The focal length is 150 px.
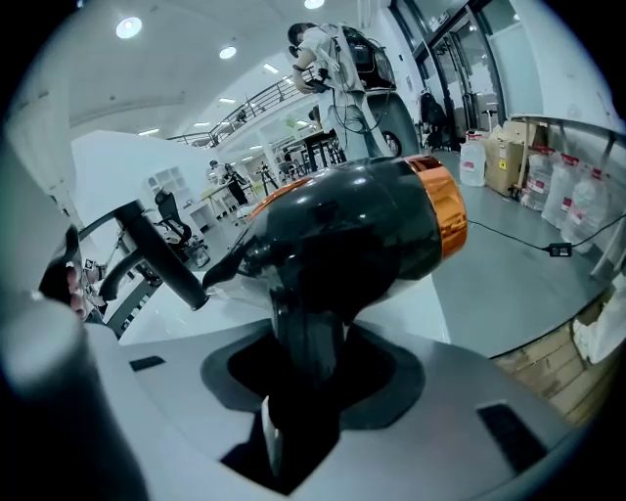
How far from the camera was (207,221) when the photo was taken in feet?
11.765

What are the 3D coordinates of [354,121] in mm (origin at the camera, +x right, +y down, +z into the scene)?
(222, -678, 641)

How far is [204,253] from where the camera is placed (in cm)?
157.9

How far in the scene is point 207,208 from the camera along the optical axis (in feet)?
11.192

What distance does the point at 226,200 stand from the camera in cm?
407.3

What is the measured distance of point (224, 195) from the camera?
3.969m

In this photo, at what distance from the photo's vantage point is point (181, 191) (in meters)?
2.828

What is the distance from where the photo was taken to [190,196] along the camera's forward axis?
3.062 m

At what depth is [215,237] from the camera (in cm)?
239.3
